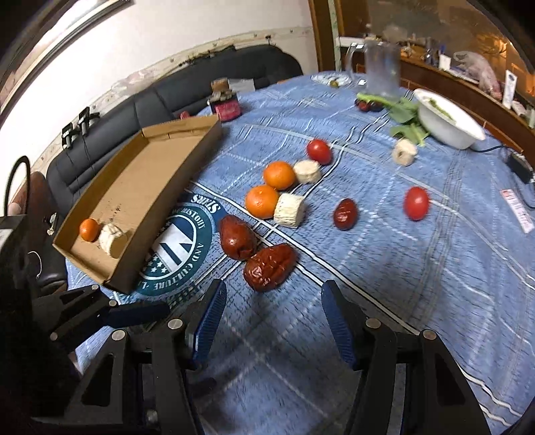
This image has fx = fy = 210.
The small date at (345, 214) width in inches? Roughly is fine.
1
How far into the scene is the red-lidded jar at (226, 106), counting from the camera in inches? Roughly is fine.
13
